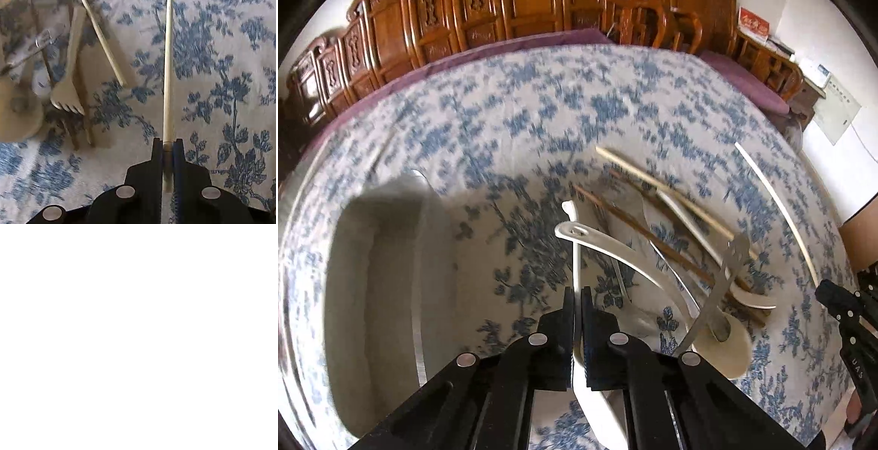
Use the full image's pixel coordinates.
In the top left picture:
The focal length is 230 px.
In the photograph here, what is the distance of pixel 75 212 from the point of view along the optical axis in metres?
0.080

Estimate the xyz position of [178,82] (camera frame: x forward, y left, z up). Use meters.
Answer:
(0.196, -0.035, 0.025)

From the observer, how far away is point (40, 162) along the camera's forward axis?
0.167 meters

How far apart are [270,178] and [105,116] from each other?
136mm

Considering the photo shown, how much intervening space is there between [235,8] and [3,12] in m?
0.305

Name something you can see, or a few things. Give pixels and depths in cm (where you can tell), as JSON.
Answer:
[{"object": "blue-flowered tablecloth", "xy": [264, 60], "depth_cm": 20.6}, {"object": "pale chopstick", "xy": [168, 60]}, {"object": "cream spoon", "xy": [11, 113], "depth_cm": 16.3}, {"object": "cream fork", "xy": [68, 80], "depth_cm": 19.7}]

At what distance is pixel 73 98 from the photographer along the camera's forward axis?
185mm

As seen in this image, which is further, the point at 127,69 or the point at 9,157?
the point at 127,69

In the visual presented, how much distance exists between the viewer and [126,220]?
7.5 centimetres

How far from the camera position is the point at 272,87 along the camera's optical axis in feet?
0.623

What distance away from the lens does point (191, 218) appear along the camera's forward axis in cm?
7.3

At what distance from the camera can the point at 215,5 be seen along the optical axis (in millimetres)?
247

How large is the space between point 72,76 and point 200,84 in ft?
0.371

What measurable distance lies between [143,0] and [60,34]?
0.104 meters

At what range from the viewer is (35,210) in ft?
0.489

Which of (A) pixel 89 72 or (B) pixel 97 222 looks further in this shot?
(A) pixel 89 72

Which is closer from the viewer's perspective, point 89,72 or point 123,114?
point 123,114

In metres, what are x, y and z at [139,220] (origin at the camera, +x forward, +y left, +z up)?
(0.075, 0.000, -0.038)
